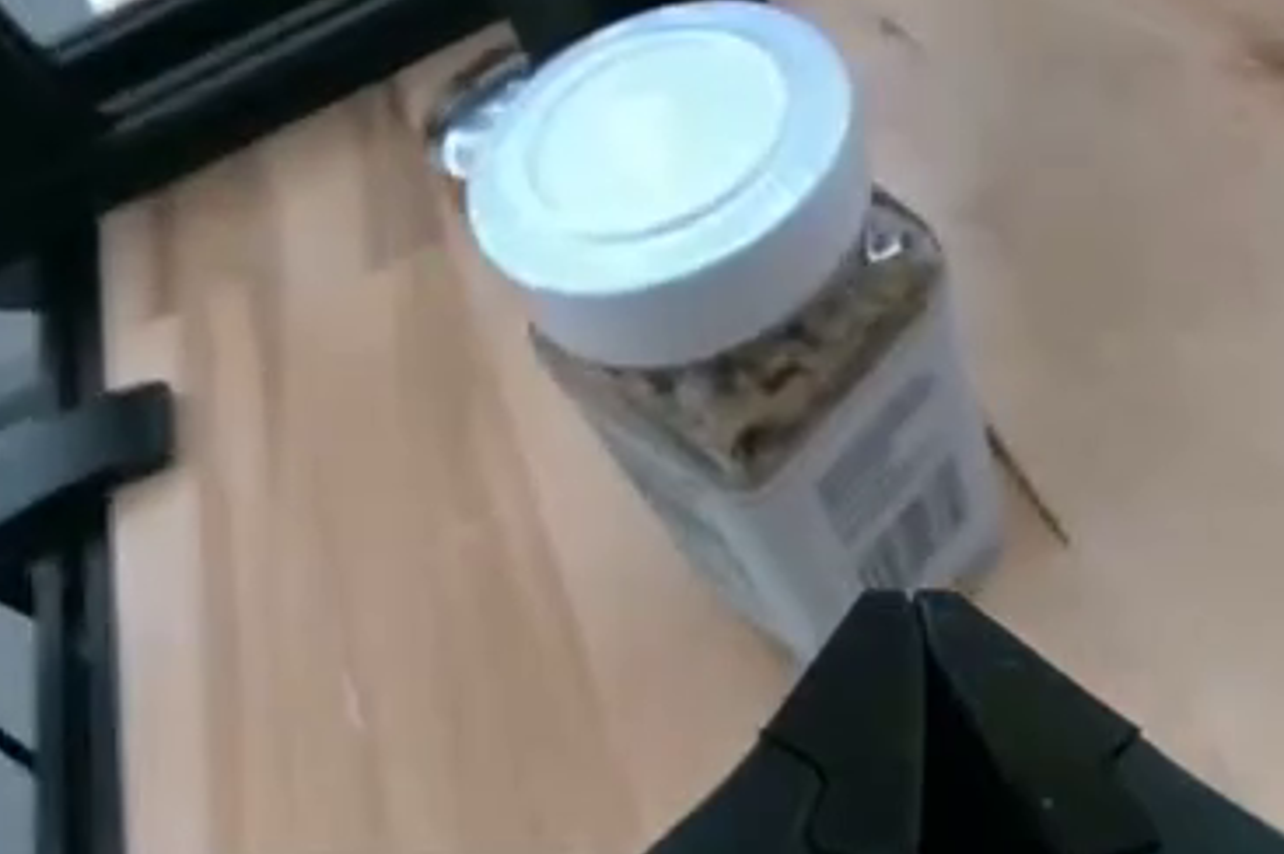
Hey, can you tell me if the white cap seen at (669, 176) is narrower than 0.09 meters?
Yes
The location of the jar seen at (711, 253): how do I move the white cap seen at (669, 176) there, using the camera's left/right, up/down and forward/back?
Right 0.005 meters / down 0.009 meters / back 0.006 meters
